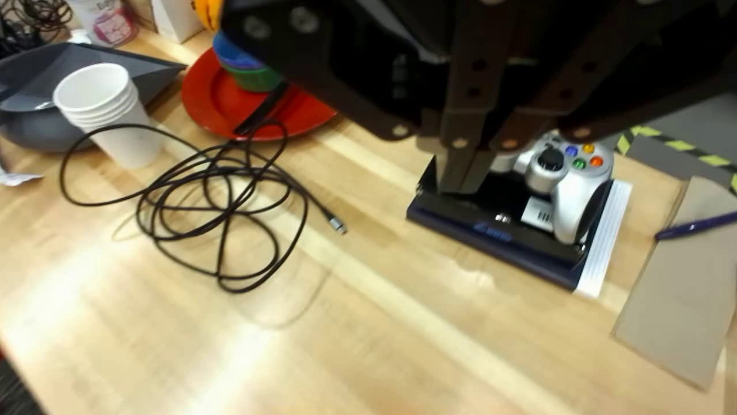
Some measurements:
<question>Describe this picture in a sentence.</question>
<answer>A dark robot gripper reaches over a wooden table towards a box with a white game controller in it, with a tangled black cable, white cups, a red plate and a pen on brown card or paper nearby.</answer>
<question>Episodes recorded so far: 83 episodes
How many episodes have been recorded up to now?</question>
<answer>83 episodes have been recorded so far.</answer>
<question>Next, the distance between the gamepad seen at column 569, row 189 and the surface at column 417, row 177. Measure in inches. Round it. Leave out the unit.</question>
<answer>6</answer>
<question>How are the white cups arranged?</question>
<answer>Stacked inside one another</answer>
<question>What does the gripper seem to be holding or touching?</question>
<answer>Its fingertips are at the dark box that has the game controller in it, but it's hard to tell whether they are gripping anything.</answer>
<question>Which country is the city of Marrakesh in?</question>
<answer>Marrakesh is in Morocco.</answer>
